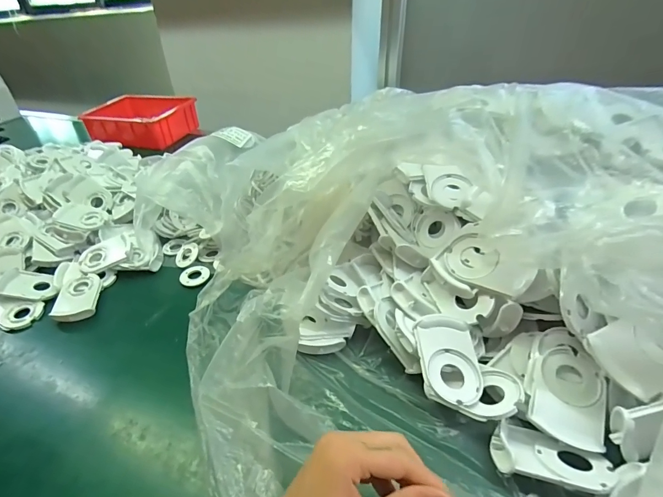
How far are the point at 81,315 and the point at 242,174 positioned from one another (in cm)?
30.4

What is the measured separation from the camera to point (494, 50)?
1454mm

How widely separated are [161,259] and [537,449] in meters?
0.538

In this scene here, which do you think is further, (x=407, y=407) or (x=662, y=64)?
(x=662, y=64)

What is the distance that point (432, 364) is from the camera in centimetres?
37.3

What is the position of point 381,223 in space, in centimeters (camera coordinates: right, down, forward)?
(6.0, -3.1, 48.7)

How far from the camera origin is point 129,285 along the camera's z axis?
55.3 centimetres

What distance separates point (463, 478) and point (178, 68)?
1.729 metres

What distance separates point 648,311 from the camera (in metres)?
0.293

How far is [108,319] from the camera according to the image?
0.500 meters

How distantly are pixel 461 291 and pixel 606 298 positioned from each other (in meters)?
0.123

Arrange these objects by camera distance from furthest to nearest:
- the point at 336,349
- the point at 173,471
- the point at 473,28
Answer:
the point at 473,28
the point at 336,349
the point at 173,471

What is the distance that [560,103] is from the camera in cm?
47.5

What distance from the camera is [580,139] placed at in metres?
0.431

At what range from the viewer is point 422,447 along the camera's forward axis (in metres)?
0.356

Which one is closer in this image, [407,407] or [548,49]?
[407,407]

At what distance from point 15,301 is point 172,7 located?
4.512 ft

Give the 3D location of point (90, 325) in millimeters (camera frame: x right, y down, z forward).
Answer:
(-341, 110, 492)

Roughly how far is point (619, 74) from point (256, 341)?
2.165 meters

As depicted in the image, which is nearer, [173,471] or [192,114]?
[173,471]

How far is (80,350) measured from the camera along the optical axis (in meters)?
0.450

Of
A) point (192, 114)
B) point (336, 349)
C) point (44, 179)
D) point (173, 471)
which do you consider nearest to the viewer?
point (173, 471)

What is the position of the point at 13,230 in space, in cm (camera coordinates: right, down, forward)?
(-55.2, -3.1, 58.8)
